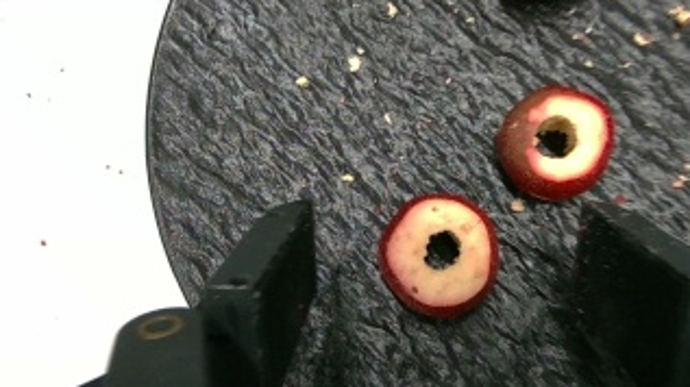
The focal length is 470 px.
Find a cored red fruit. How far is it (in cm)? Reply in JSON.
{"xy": [438, 244], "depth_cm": 12.2}
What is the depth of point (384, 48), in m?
0.144
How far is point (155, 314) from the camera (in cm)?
6.7
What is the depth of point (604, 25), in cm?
13.6
